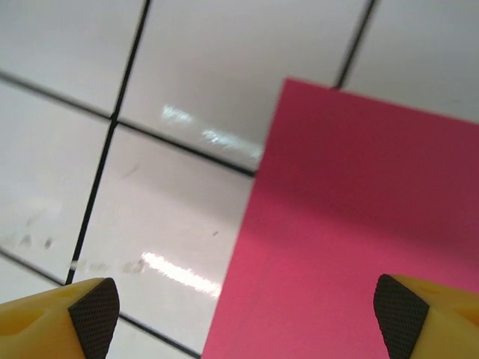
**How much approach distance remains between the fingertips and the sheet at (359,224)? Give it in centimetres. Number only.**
4.0

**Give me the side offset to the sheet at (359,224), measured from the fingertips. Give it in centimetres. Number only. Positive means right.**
5.1

